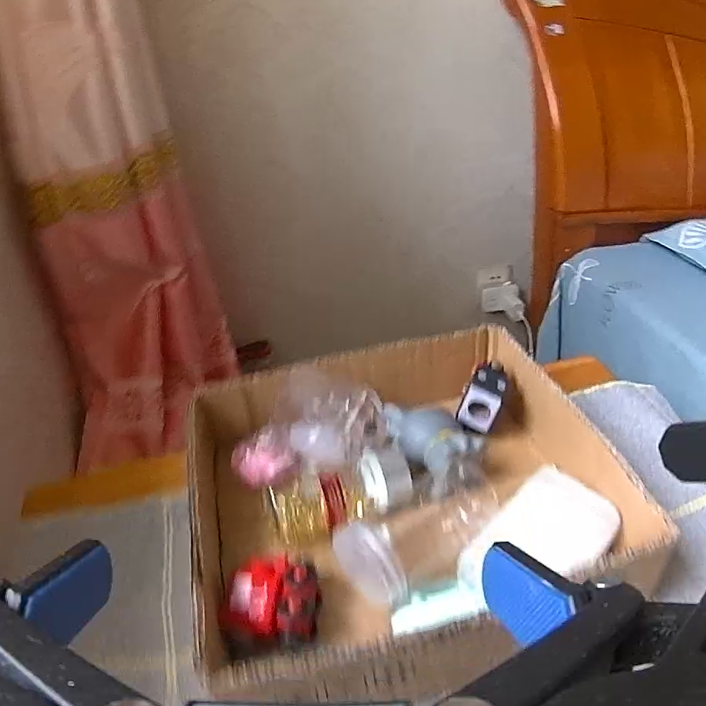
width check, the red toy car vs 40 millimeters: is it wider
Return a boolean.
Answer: True
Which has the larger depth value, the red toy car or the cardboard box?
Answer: The red toy car
